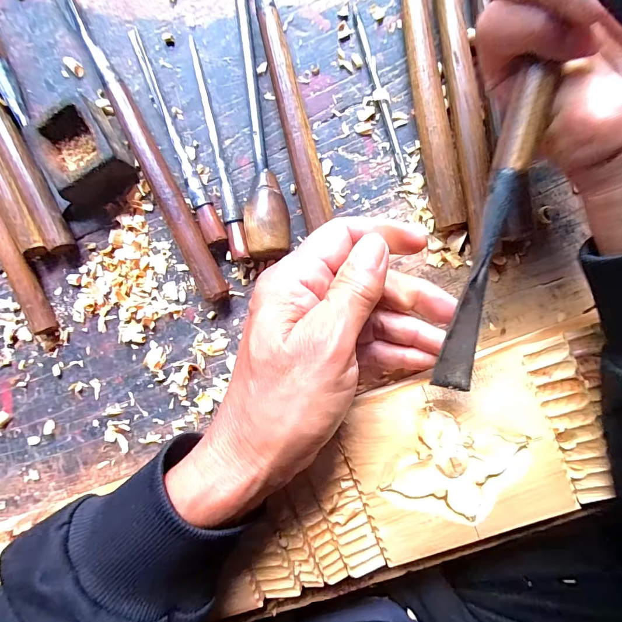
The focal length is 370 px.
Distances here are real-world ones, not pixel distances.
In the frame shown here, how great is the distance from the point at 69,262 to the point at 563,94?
0.30 m

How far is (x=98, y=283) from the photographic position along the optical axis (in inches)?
9.99

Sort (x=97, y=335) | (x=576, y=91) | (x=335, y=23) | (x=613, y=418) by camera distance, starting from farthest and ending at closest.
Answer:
(x=97, y=335), (x=335, y=23), (x=613, y=418), (x=576, y=91)

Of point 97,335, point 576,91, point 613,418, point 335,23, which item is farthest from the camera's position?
point 97,335

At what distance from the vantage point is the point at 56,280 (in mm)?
259

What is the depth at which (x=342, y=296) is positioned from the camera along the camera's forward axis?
0.17m

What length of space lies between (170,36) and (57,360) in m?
0.23

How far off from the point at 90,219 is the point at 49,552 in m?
0.20

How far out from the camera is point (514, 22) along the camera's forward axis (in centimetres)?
14.4

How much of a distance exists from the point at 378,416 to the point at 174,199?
18.4 centimetres

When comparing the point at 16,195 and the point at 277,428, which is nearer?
the point at 277,428

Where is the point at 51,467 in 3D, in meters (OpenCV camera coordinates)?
(-0.187, 0.113, 0.265)

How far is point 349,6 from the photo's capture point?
0.23 metres

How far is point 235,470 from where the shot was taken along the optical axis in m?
0.16

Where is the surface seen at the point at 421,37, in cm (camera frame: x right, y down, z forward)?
(6.5, -16.2, 21.7)

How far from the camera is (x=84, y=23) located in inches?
9.47

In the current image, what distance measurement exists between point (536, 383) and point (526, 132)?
0.14m

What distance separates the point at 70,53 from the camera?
0.24 m

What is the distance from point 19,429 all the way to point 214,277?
18.7cm

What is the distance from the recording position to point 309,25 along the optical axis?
0.23 m

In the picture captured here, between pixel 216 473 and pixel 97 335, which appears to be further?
pixel 97 335

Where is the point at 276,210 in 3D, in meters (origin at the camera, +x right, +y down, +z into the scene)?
(-0.021, -0.060, 0.219)
